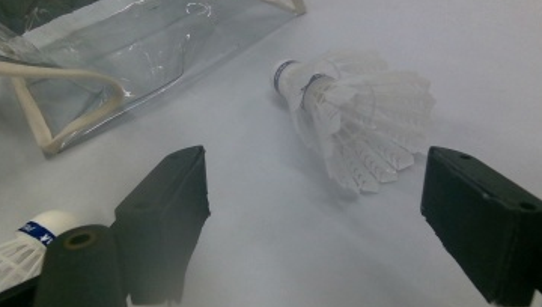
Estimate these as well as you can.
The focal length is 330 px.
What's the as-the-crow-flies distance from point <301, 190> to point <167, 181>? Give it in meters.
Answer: 0.107
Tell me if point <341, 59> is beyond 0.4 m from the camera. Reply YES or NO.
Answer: NO.
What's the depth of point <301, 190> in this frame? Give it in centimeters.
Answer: 17.9
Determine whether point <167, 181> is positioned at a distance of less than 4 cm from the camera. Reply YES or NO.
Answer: NO.
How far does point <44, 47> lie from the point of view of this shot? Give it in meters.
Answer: 0.371
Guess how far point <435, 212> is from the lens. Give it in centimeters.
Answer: 9.1
